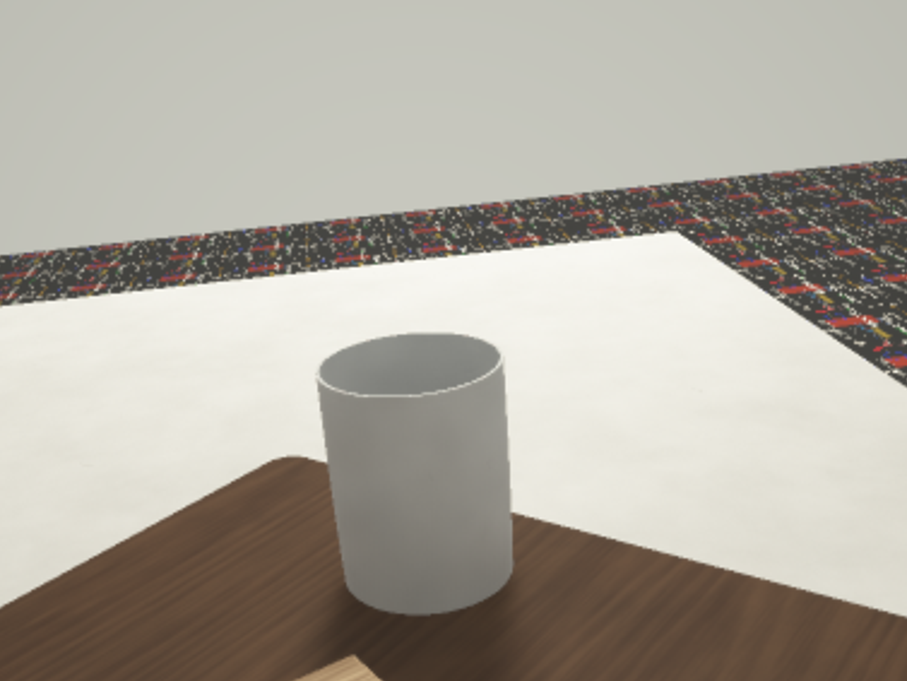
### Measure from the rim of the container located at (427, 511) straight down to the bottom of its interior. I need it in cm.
8.9

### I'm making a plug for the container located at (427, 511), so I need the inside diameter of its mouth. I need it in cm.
7.2

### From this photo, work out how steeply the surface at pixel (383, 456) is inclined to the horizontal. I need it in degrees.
90

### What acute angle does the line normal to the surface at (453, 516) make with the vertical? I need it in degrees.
89

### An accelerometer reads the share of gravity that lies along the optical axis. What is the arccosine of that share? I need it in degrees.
71

